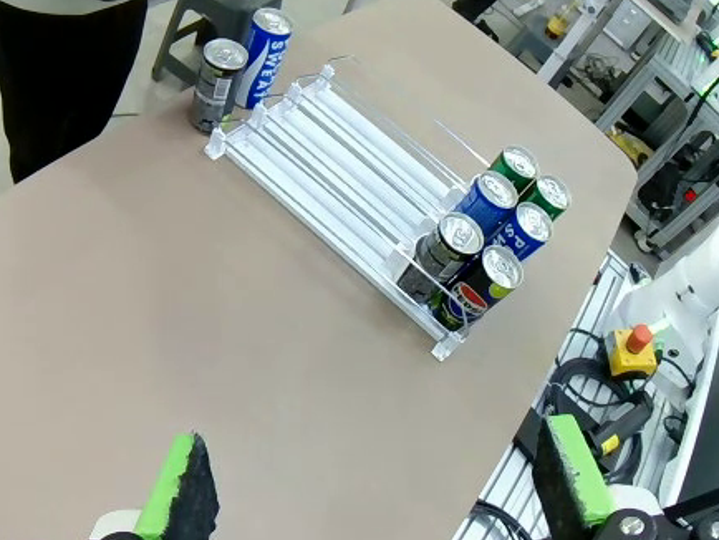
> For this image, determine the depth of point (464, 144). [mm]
I'd estimate 901 millimeters.
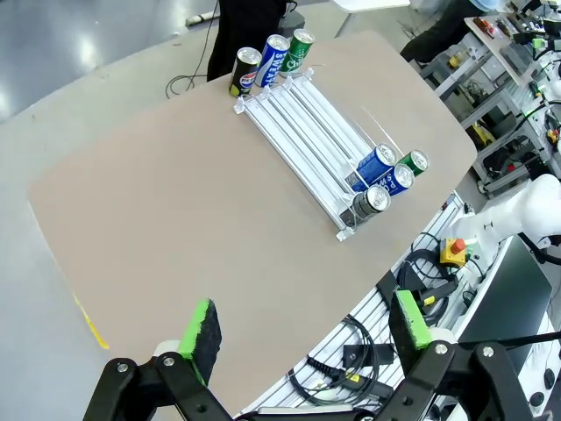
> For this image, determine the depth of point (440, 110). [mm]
I'd estimate 956 millimeters.
